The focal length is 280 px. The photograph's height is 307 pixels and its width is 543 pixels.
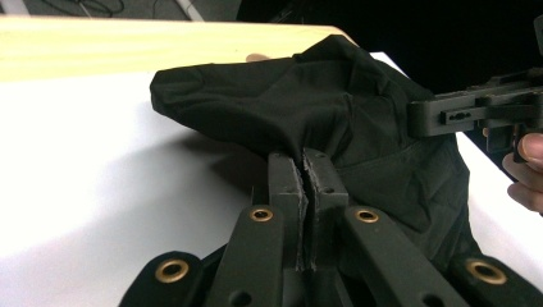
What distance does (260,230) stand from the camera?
0.218 ft

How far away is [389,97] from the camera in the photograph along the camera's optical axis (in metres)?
0.188

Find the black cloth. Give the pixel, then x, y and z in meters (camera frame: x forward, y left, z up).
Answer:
(320, 109), at (0.155, -0.027, 0.025)

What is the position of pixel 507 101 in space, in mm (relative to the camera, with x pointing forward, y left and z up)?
(173, -148, 33)

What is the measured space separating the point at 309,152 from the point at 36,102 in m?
0.173

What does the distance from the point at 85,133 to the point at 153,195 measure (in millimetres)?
59

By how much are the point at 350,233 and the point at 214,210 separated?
124 millimetres

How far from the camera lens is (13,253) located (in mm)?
125

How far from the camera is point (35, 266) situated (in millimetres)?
126

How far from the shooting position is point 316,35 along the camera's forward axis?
17.97 inches

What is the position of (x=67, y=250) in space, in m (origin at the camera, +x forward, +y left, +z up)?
(0.134, 0.099, -0.047)

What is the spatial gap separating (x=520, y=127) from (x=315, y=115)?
14.9cm

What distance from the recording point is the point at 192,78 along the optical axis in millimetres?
160

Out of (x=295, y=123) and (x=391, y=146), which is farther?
(x=391, y=146)

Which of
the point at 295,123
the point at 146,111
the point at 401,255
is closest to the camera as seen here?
the point at 401,255

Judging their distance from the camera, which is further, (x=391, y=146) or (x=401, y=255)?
(x=391, y=146)

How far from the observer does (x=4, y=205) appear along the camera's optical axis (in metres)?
0.134

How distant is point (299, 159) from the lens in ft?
0.369
